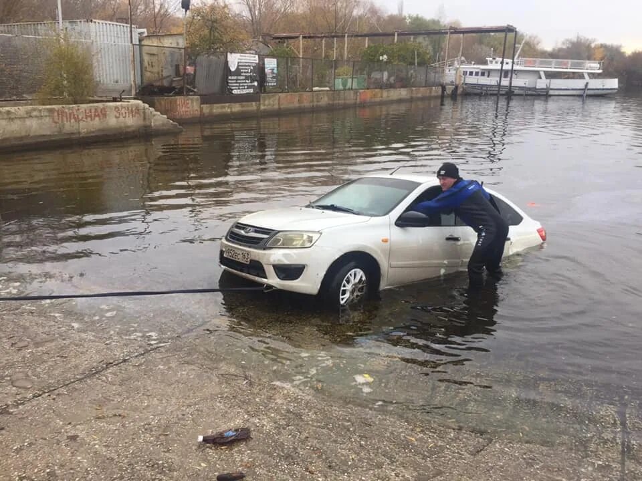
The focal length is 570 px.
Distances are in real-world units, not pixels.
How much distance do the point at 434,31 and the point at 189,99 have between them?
1525 inches

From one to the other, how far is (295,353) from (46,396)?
1943 millimetres

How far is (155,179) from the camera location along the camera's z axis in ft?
44.4

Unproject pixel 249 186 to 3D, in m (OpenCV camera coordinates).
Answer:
(-1.67, -1.26, 13.24)

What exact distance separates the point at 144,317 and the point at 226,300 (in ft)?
3.00

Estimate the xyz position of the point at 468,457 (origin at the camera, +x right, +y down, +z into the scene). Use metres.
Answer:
(0.91, 1.33, 3.51)

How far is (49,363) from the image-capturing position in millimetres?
4535

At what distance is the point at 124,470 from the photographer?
3211 mm

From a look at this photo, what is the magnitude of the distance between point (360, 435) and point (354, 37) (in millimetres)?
60301

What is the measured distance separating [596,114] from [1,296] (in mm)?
45539

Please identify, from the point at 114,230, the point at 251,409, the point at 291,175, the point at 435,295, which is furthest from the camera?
the point at 291,175

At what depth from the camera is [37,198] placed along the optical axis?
11.1 meters

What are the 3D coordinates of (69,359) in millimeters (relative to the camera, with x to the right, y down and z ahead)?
(-2034, 959, 4613)

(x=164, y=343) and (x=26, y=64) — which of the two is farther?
(x=26, y=64)

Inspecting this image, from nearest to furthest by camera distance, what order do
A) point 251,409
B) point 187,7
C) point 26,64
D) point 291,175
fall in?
point 251,409, point 291,175, point 26,64, point 187,7

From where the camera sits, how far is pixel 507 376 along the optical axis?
15.5 ft

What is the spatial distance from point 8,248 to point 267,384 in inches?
210

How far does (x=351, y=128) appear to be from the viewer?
27828 millimetres

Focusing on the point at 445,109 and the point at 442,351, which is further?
the point at 445,109

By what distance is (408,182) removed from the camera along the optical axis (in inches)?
265

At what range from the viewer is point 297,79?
121 ft

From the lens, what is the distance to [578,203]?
489 inches

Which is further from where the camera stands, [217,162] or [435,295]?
[217,162]
